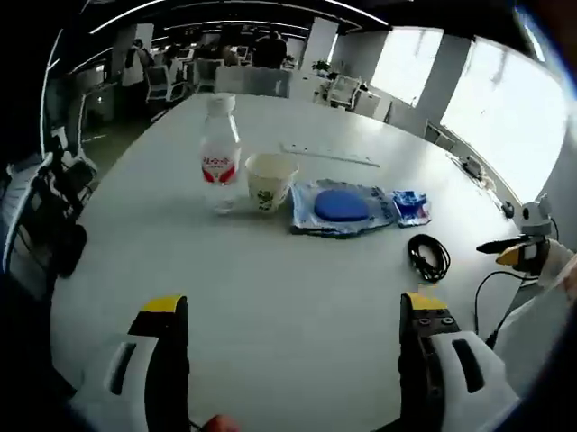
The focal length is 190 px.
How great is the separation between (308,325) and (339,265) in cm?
9.9

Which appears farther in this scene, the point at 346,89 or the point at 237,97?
the point at 346,89

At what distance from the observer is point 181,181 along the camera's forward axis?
0.315 meters

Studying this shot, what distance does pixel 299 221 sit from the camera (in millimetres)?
287

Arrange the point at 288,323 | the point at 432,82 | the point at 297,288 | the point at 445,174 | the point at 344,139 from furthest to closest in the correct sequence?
1. the point at 432,82
2. the point at 445,174
3. the point at 344,139
4. the point at 297,288
5. the point at 288,323

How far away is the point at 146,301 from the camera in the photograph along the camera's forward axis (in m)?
0.166

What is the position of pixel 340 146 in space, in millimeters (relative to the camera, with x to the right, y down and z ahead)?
(142, -208, 547)

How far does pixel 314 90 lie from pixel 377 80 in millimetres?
1740

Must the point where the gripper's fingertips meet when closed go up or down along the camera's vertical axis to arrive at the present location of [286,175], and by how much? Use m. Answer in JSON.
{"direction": "up", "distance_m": 0.106}

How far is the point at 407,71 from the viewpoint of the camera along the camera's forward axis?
2.274m

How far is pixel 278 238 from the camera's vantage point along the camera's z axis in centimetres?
27.7

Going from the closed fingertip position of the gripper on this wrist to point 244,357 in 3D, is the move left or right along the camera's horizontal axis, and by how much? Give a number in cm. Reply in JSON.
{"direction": "left", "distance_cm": 5.1}

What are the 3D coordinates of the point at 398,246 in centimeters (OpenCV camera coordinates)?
(19.2, 5.9, 31.2)

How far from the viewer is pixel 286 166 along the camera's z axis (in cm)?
27.5

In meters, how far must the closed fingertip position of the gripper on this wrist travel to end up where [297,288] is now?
0.114

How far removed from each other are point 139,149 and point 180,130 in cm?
14.0

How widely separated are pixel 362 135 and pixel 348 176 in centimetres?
36.9

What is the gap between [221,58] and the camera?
5.033 feet

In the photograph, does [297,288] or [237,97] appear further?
[237,97]

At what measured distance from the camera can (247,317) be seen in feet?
0.629

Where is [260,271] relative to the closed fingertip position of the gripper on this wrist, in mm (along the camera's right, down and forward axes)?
(-41, 23, 111)

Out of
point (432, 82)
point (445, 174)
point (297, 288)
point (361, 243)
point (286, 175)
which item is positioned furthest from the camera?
point (432, 82)

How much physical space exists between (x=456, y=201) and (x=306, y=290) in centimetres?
69.0

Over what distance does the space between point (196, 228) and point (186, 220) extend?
2.5cm

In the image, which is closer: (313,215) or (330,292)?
(330,292)

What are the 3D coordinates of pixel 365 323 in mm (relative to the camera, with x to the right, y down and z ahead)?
(94, 144, 208)

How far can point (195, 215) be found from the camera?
0.272 meters
